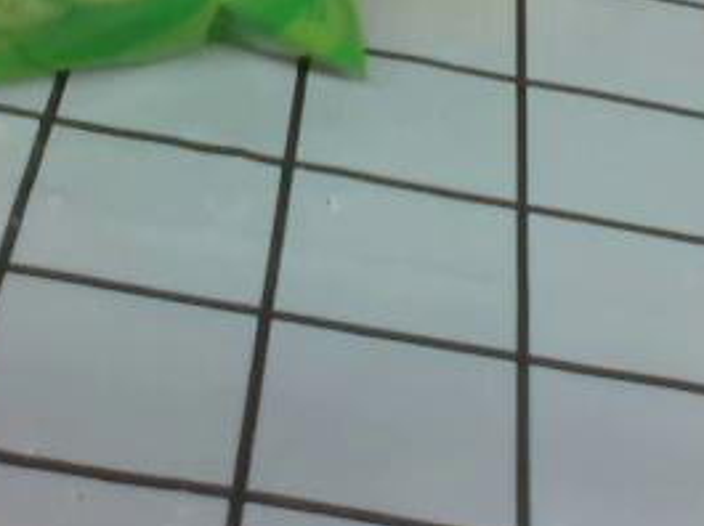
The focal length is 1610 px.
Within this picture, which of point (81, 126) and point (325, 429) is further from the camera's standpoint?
point (81, 126)

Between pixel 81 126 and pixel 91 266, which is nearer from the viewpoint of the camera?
pixel 91 266

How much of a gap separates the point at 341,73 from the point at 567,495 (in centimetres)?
11.0

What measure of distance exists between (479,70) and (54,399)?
0.424ft

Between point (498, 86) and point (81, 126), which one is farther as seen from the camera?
point (498, 86)

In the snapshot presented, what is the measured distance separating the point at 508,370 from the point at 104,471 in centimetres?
7.7

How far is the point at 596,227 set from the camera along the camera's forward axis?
32.7cm

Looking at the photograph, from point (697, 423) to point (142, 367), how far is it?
10.2cm

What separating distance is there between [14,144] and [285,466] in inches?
3.43

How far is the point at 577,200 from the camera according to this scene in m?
0.33

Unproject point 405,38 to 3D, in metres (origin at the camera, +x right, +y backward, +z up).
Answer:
(0.012, -0.356, 0.050)

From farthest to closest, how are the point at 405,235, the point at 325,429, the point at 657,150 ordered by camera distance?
the point at 657,150 > the point at 405,235 > the point at 325,429

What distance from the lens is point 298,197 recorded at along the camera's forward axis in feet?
1.04

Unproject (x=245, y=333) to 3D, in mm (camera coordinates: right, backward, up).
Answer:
(-19, -291, -13)

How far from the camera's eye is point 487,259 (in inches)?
12.39

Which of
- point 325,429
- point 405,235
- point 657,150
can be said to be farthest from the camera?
point 657,150

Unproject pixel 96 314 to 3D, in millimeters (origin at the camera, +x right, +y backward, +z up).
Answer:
(-45, -288, -9)

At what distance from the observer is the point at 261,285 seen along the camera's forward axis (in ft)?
0.98

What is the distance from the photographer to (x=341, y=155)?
0.33m

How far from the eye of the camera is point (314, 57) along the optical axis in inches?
13.59

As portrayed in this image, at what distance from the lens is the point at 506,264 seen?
31.5 cm

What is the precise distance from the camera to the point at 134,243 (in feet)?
0.99

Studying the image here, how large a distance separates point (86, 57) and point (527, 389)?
0.11 meters
